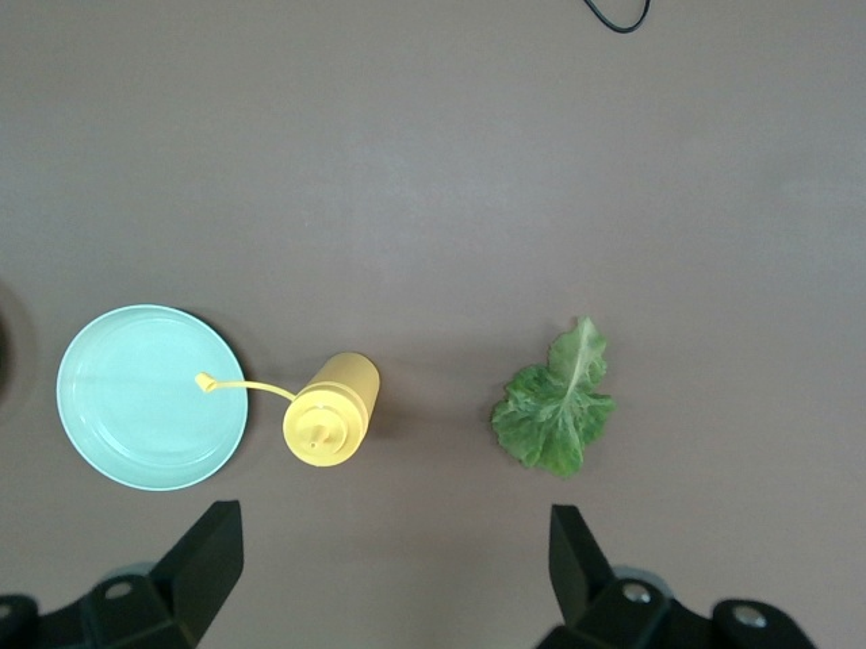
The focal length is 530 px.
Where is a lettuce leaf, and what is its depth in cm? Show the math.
Pixel: (548, 415)
Opposite edges: (521, 461), (600, 335)
Span in pixels = √((600 − 521)² + (461 − 335)²) = 149 px
Physical span ≈ 15.7 cm
Distance = focal length × physical span ÷ span in pixels = 530 × 15.7 ÷ 149 = 55.8 cm
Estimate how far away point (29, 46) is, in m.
0.52
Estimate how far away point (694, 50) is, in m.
0.52
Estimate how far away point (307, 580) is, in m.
0.59
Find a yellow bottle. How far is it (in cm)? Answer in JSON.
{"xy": [326, 419], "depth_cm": 39.6}
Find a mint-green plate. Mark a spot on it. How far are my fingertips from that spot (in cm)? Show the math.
Where the fingertips would meet: pixel (401, 517), depth ≈ 16.4 cm
Mint-green plate: pixel (137, 415), depth ≈ 56.0 cm
Forward = object depth − fingertip depth = 56.0 − 16.4 = 39.6 cm
Right of the fingertips ≈ -31.1 cm
Down from the fingertips ≈ 3.6 cm
Straight-line distance = √(forward² + right² + down²) = √(39.6² + (-31.1)² + 3.6²) = 50.5 cm
